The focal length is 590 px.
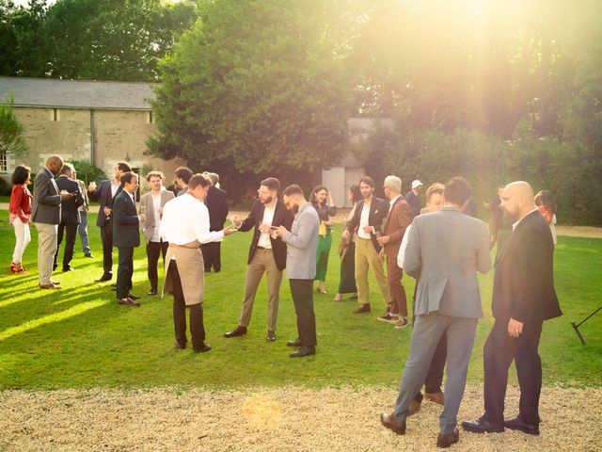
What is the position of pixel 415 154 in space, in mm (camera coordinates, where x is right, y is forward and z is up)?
(6013, 30844, 3736)

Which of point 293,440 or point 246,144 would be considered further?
point 246,144

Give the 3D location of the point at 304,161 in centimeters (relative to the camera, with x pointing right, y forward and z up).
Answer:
(18, 3169, 348)

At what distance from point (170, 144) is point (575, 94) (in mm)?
21971

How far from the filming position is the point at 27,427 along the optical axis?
198 inches

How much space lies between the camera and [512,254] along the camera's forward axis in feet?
16.4

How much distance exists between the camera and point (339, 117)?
3145 cm

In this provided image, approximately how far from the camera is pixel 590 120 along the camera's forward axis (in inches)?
1018

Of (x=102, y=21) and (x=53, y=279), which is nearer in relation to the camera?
(x=53, y=279)

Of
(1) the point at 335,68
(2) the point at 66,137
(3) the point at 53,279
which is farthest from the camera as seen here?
(2) the point at 66,137

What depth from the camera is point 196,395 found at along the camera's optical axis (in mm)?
5785

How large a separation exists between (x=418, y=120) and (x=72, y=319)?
99.9ft

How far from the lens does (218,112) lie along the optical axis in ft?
103

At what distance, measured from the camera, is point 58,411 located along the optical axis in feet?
17.6

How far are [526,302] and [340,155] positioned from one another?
28.2m

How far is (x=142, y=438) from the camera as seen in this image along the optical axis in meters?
4.82

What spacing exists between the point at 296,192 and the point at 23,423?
3867 mm

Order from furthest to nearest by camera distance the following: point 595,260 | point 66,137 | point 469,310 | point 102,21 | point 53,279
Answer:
point 102,21
point 66,137
point 595,260
point 53,279
point 469,310

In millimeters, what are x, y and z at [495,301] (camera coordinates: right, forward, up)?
(1686, 5090, -657)

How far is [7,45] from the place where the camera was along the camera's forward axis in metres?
56.4

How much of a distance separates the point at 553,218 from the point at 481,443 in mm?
6297

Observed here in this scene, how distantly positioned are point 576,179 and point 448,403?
24.3m
